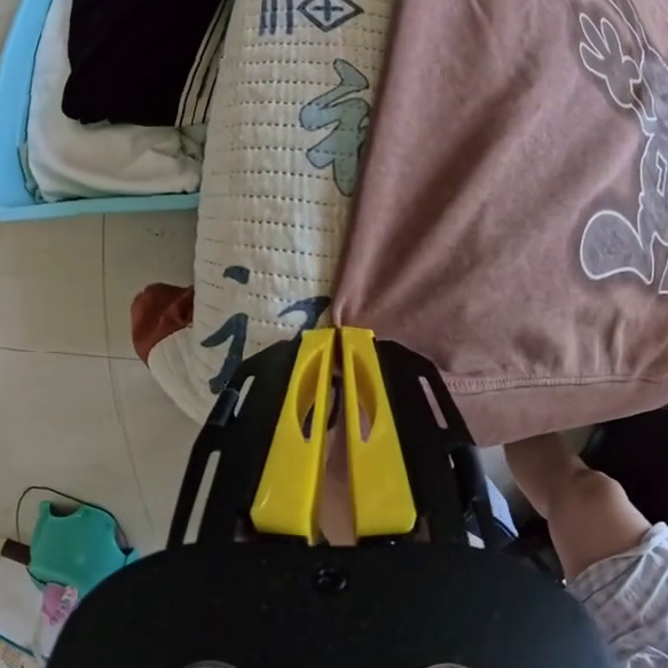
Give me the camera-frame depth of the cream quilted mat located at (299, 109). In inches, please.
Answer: 5.3 inches
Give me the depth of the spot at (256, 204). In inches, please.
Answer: 5.9 inches
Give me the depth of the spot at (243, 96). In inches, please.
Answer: 5.4 inches
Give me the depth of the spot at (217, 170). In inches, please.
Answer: 6.2 inches
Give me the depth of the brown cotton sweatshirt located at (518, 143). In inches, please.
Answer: 5.5 inches
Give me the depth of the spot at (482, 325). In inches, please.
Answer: 6.8 inches
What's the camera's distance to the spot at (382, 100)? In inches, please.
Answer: 5.1 inches
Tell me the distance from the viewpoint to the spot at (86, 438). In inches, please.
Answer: 24.7 inches
